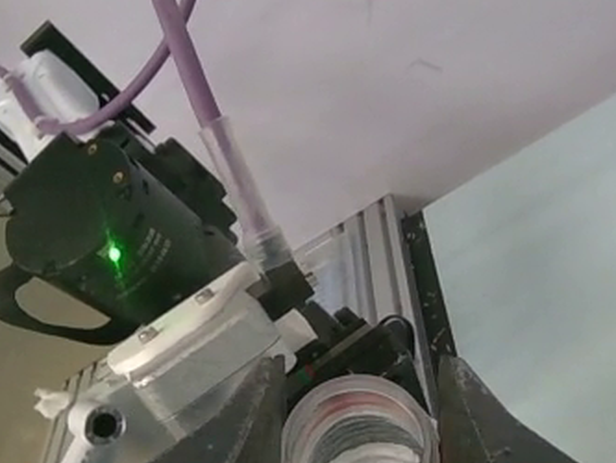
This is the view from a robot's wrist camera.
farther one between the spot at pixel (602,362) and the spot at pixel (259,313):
The spot at pixel (602,362).
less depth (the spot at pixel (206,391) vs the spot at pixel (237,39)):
The spot at pixel (206,391).
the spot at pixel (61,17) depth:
746 millimeters.
